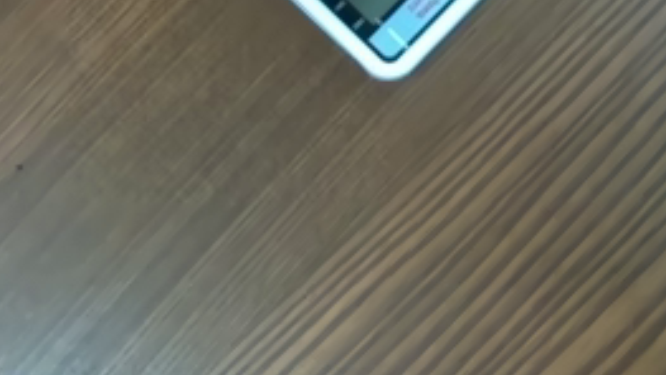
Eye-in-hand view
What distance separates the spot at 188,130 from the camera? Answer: 0.342 m from the camera.
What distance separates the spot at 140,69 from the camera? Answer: 0.345 m from the camera.
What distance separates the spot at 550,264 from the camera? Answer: 0.330 m from the camera.
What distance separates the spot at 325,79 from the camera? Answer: 0.341 m from the camera.
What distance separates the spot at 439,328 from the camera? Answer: 0.330 m from the camera.
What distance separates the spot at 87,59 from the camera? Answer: 0.346 m from the camera.
